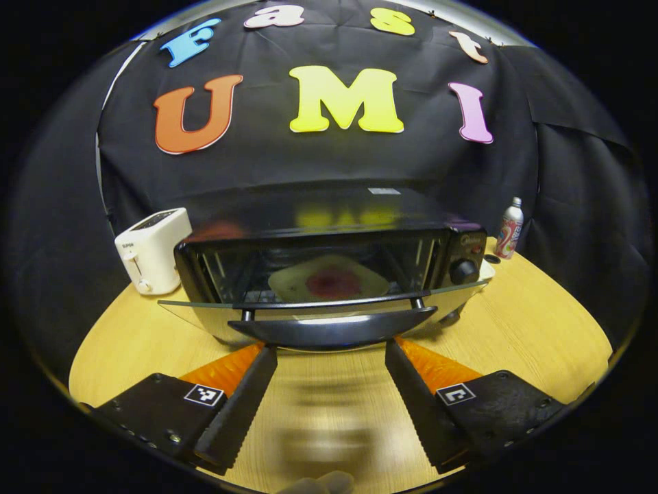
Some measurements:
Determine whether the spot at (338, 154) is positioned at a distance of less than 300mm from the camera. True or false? False
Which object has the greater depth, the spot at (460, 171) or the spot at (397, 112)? The spot at (460, 171) is deeper.
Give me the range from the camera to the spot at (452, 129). Approximately 517mm.
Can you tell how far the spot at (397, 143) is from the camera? Its depth is about 532mm.
